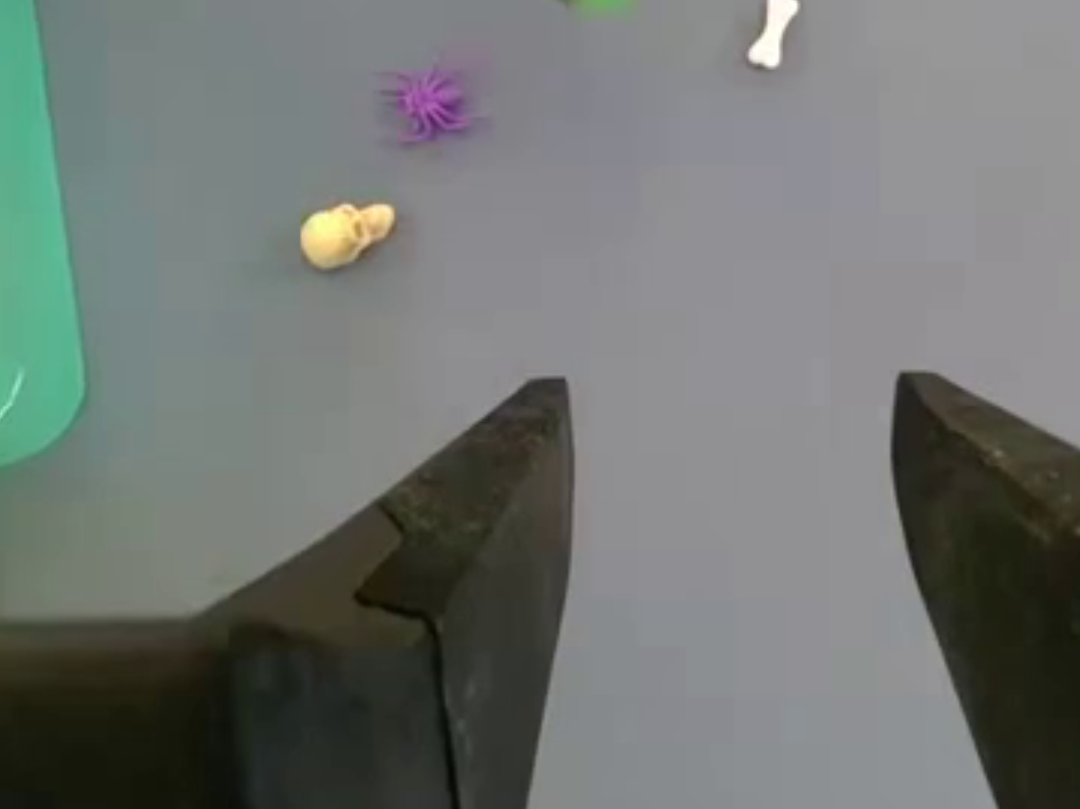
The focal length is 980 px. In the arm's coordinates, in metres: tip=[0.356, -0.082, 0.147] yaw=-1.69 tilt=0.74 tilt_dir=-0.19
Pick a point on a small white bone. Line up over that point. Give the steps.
Small white bone: at (780, 4)
Spot straight below the gripper: (631, 567)
Error right in the image ≈ 0.043 m
Error up in the image ≈ 0.162 m
Image right, in the arm's axes = (cos(yaw), sin(yaw)) = (cos(-1.69), sin(-1.69)) = (-0.119, -0.993)
Image up, in the arm's axes = (-sin(yaw), cos(yaw)) = (0.993, -0.119)
Move = error right × image right + error up × image up = 0.043 × (-0.119, -0.993) + 0.162 × (0.993, -0.119) = (0.156, -0.062) m
New position = tip + move = (0.356, -0.082) + (0.156, -0.062) = (0.512, -0.144) m
Distance to move = √(0.156² + (-0.062)²) = 0.168 m
Lined up before the move (within 0.02 m)? 0.168 ≥ 0.02, so no
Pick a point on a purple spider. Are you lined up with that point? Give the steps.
Purple spider: at (428, 94)
Spot straight below the gripper: (631, 567)
Error right in the image ≈ -0.060 m
Error up in the image ≈ 0.129 m
Image right, in the arm's axes = (cos(yaw), sin(yaw)) = (cos(-1.69), sin(-1.69)) = (-0.119, -0.993)
Image up, in the arm's axes = (-sin(yaw), cos(yaw)) = (0.993, -0.119)
Move = error right × image right + error up × image up = -0.060 × (-0.119, -0.993) + 0.129 × (0.993, -0.119) = (0.135, 0.044) m
New position = tip + move = (0.356, -0.082) + (0.135, 0.044) = (0.491, -0.038) m
Distance to move = √(0.135² + 0.044²) = 0.142 m
Lined up (within 0.02 m)? 0.142 ≥ 0.02, so no
